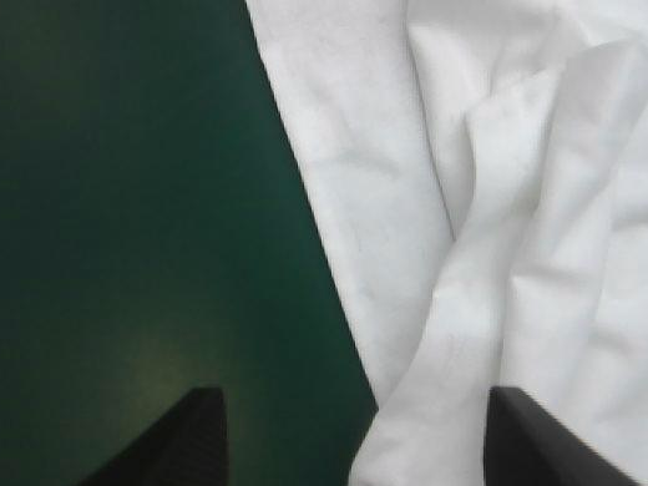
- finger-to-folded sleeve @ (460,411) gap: 5 inches.
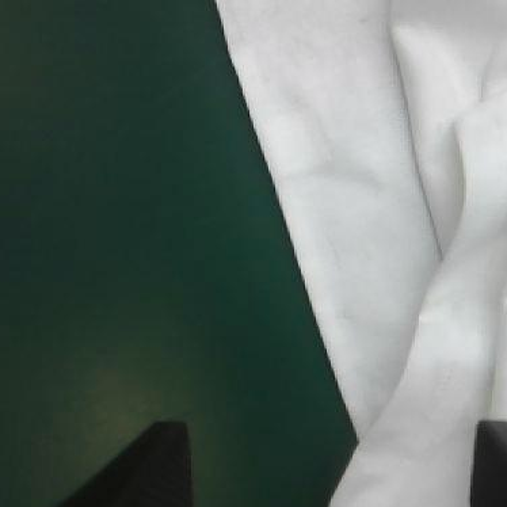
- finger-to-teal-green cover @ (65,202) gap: 7 inches.
